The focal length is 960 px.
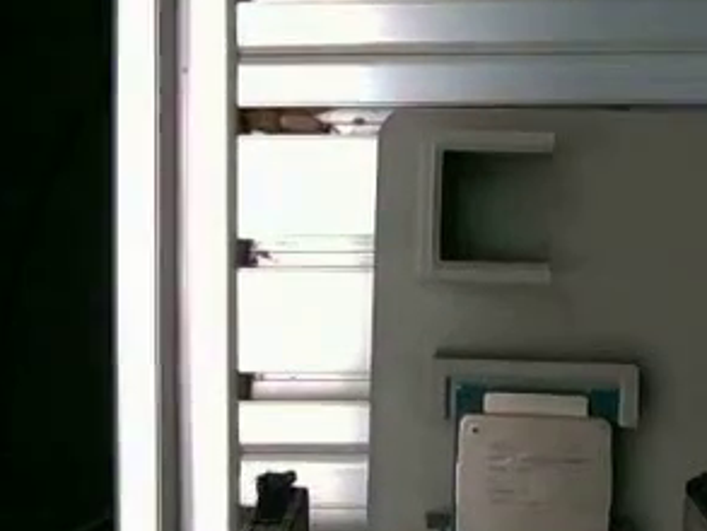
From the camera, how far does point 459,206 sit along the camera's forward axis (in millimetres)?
277

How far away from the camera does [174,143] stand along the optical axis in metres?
0.29

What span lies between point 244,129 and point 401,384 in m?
0.09

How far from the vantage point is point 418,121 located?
27.7cm

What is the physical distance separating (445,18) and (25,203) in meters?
0.94

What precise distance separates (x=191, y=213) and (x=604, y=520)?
148 mm

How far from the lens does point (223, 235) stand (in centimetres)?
29.1

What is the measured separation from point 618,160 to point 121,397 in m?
0.16

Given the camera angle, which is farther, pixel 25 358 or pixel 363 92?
pixel 25 358

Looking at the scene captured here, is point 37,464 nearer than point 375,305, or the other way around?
point 375,305

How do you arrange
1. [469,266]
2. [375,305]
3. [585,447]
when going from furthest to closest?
[375,305] > [585,447] > [469,266]

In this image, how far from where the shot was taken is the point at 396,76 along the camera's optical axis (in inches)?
11.11

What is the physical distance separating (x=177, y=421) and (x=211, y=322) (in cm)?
3.2

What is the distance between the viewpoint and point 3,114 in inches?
44.38

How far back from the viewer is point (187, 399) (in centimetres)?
29.6

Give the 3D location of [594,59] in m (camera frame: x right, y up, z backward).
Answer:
(0.071, 0.061, -0.275)

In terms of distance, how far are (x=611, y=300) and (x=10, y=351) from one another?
1.00 meters

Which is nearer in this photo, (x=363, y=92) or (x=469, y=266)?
(x=469, y=266)

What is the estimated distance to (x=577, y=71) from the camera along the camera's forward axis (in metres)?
0.28

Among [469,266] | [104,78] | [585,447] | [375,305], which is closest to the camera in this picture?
[469,266]

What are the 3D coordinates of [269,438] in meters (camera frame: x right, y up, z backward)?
(-0.025, -0.051, -0.295)

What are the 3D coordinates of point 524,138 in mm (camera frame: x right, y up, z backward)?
(43, 32, -235)

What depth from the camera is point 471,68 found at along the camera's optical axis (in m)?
0.28
